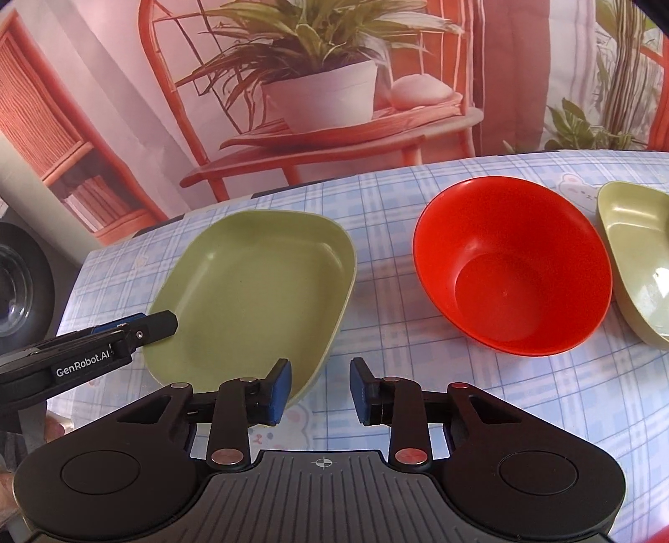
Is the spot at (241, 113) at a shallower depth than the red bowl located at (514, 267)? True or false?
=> False
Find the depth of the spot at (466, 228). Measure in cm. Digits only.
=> 17.5
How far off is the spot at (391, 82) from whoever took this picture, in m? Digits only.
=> 0.318
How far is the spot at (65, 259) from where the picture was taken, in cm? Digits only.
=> 97.1
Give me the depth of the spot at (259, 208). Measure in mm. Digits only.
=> 291
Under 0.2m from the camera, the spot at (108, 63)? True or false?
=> False
